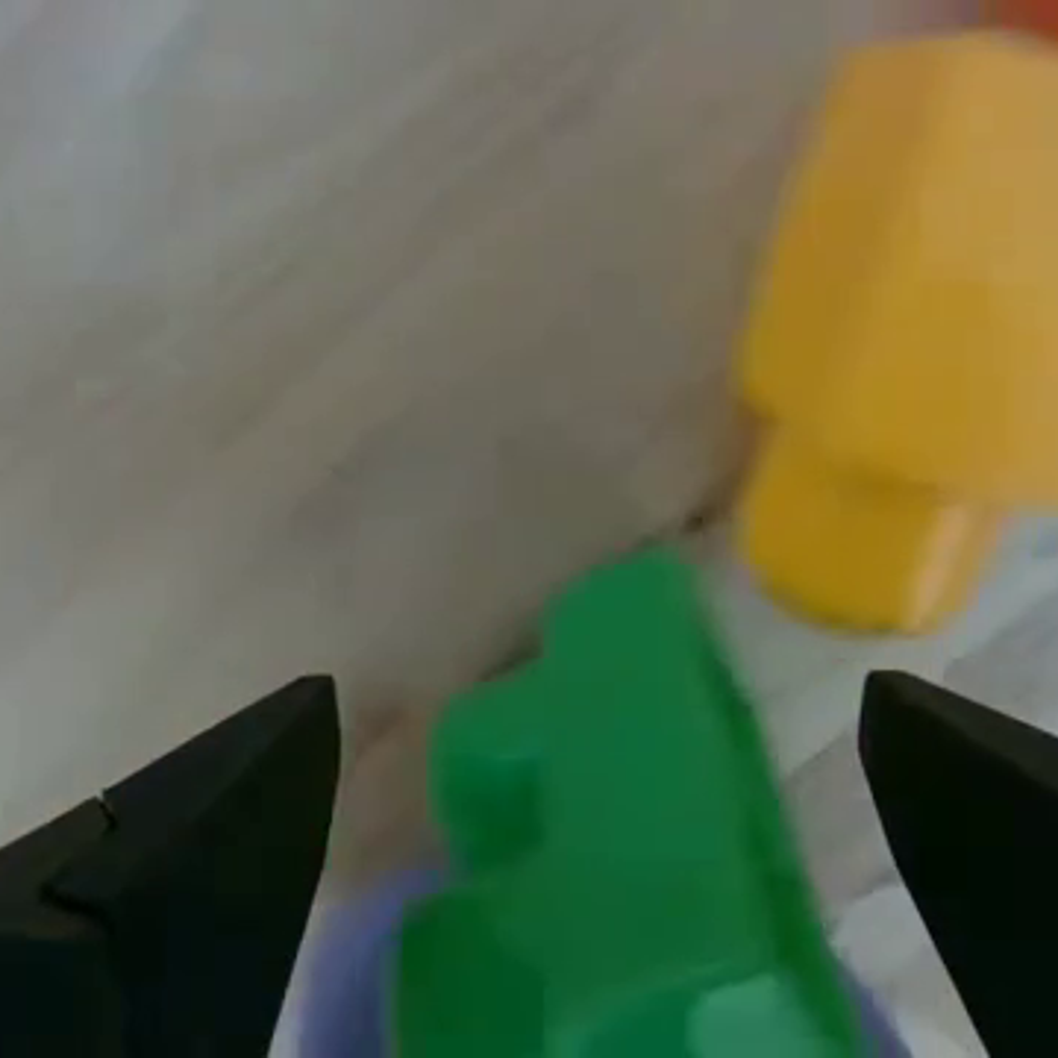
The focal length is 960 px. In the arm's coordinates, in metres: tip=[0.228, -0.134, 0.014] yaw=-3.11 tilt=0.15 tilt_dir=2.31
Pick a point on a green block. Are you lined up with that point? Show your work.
Green block: pixel (618, 809)
Going straight down, the gripper lands at: (578, 656)
Gap right in the picture ≈ 0.002 m
Gap up in the picture ≈ -0.007 m
Picture right, in the arm's axes = (cos(yaw), sin(yaw)) = (cos(-3.11), sin(-3.11)) = (-1.000, -0.032)
Picture up, in the arm's axes = (-sin(yaw), cos(yaw)) = (0.032, -1.000)
Move = gap right × picture right + gap up × picture up = 0.002 × (-1.000, -0.032) + (-0.007) × (0.032, -1.000) = (-0.002, 0.007) m
Goal = tip + move = (0.228, -0.134) + (-0.002, 0.007) = (0.226, -0.127) m
Distance to move = √((-0.002)² + 0.007²) = 0.007 m
Lined up (within 0.02 m)? 0.007 < 0.02, so yes
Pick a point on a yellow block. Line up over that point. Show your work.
Yellow block: pixel (1000, 265)
Going straight down, the gripper lands at: (578, 656)
Gap right in the picture ≈ 0.043 m
Gap up in the picture ≈ 0.047 m
Picture right, in the arm's axes = (cos(yaw), sin(yaw)) = (cos(-3.11), sin(-3.11)) = (-1.000, -0.032)
Picture up, in the arm's axes = (-sin(yaw), cos(yaw)) = (0.032, -1.000)
Move = gap right × picture right + gap up × picture up = 0.043 × (-1.000, -0.032) + 0.047 × (0.032, -1.000) = (-0.041, -0.048) m
Goal = tip + move = (0.228, -0.134) + (-0.041, -0.048) = (0.187, -0.182) m
Distance to move = √((-0.041)² + (-0.048)²) = 0.063 m
Lined up already (within 0.02 m)? 0.063 ≥ 0.02, so no
